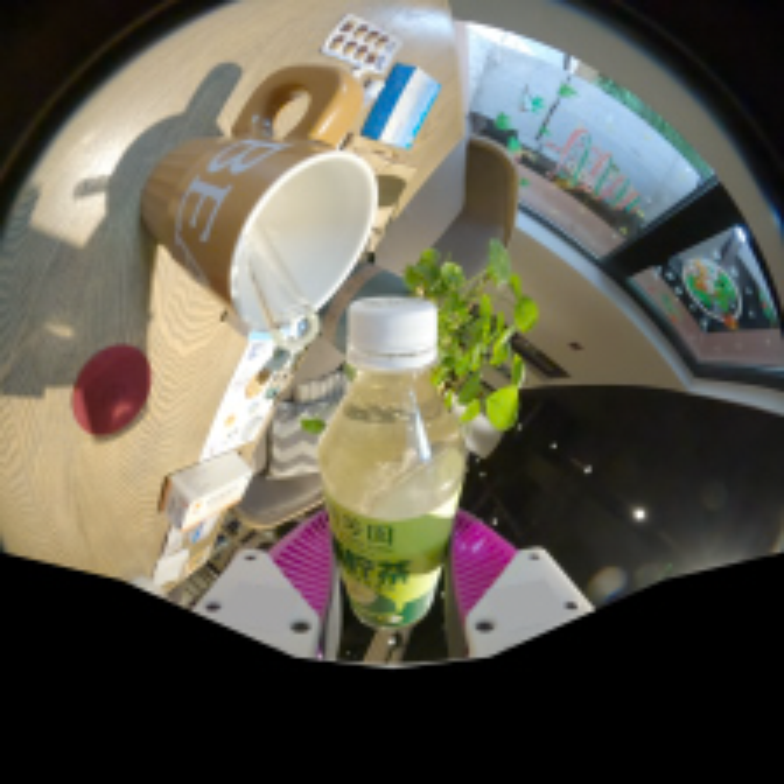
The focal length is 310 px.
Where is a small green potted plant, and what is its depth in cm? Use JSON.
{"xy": [474, 323], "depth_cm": 33.4}
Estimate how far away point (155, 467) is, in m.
0.27
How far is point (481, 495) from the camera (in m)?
5.01
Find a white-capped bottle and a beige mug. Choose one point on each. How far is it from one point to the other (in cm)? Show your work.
White-capped bottle: at (390, 456), depth ≈ 8.7 cm
Beige mug: at (274, 218), depth ≈ 14.3 cm
Offset across the image ≈ 13.4 cm
Depth offset = 14.3 - 8.7 = 5.6 cm
Straight-line distance = √(offset across the image² + depth offset²) = √(13.4² + 5.6²) = 14.5 cm
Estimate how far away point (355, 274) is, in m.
0.36
